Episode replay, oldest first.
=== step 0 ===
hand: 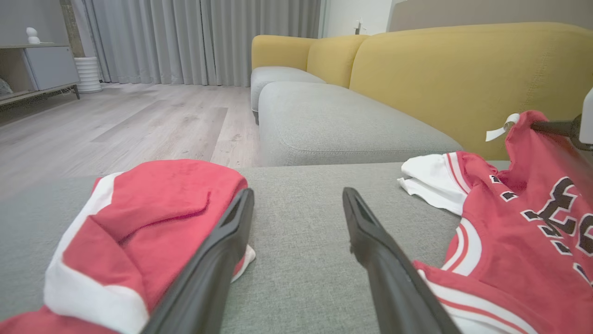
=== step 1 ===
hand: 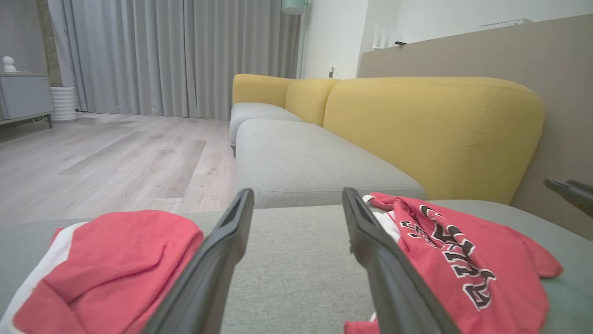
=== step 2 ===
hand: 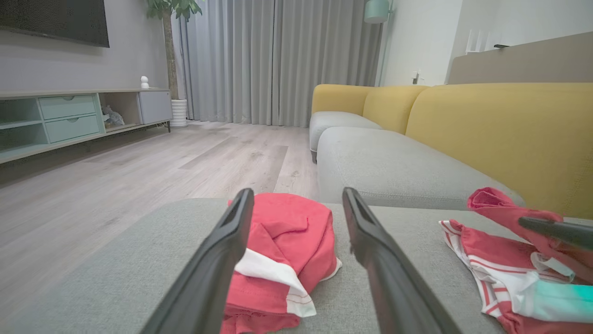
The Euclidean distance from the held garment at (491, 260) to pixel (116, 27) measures 312 cm.
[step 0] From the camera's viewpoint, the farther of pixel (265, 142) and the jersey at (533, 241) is pixel (265, 142).
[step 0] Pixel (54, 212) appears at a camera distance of 23 cm.
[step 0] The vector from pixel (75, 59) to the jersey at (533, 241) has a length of 324 cm.
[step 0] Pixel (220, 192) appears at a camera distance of 21 cm.
